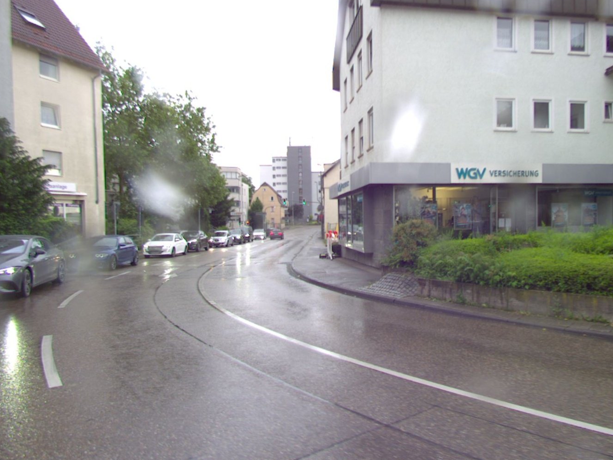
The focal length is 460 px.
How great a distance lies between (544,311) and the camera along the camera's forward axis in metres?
7.90

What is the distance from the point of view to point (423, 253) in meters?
11.2

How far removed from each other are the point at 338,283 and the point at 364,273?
193 cm

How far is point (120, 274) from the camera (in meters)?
18.0

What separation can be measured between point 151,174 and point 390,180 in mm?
28269

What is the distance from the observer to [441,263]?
10446 mm

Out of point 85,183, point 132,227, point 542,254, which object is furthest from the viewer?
point 132,227

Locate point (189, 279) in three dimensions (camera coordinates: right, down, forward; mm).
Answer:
(-3884, 1615, 15910)

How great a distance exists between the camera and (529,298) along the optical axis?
8168mm

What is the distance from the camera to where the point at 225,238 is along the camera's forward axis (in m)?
44.3

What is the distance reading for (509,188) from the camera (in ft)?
57.6

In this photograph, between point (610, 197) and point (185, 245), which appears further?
point (185, 245)

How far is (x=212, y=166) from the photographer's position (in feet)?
147

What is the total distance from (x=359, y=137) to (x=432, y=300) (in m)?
11.3

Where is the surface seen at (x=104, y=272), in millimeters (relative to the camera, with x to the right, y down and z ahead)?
(-7989, 1670, 19155)

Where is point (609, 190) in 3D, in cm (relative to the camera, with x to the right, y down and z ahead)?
(1126, -143, 1619)

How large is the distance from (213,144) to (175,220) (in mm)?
13304

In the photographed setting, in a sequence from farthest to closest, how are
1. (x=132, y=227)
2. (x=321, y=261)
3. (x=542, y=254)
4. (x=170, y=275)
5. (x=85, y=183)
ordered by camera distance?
(x=132, y=227), (x=85, y=183), (x=321, y=261), (x=170, y=275), (x=542, y=254)

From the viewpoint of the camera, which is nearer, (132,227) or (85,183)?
(85,183)

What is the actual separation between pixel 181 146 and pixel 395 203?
29.9 m

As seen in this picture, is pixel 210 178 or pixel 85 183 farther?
pixel 210 178

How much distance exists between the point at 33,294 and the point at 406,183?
11257 millimetres

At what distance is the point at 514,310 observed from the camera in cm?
831
